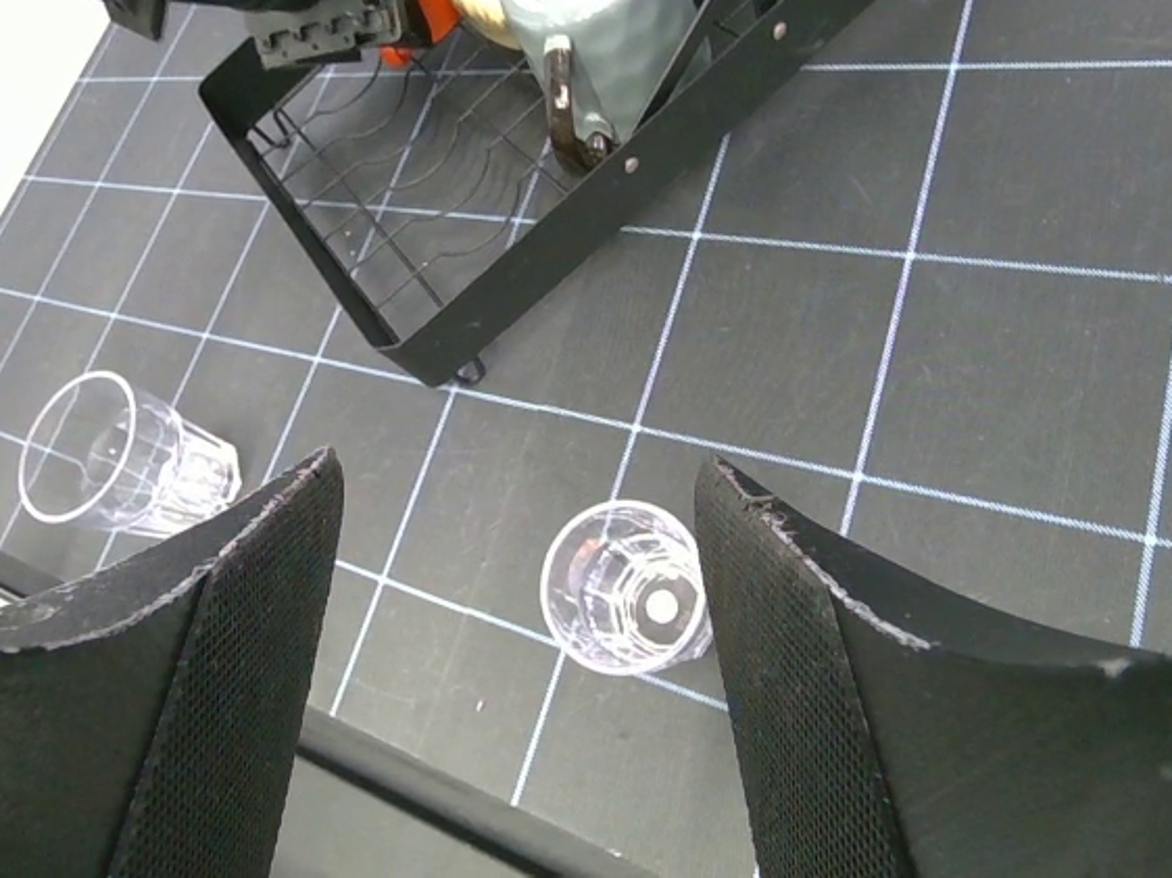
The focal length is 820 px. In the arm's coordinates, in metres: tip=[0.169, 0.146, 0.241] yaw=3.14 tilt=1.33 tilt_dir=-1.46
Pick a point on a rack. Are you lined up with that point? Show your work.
Rack: at (424, 184)
Going straight down, the gripper lands at: (756, 633)
Gap right in the picture ≈ -0.176 m
Gap up in the picture ≈ 0.282 m
Picture right, in the arm's axes = (cos(yaw), sin(yaw)) = (cos(3.14), sin(3.14)) = (-1.000, 0.002)
Picture up, in the arm's axes = (-sin(yaw), cos(yaw)) = (-0.002, -1.000)
Move = gap right × picture right + gap up × picture up = -0.176 × (-1.000, 0.002) + 0.282 × (-0.002, -1.000) = (0.175, -0.282) m
New position = tip + move = (0.169, 0.146) + (0.175, -0.282) = (0.344, -0.136) m
Distance to move = √(0.175² + (-0.282)²) = 0.332 m
Lined up (within 0.02 m)? 0.332 ≥ 0.02, so no
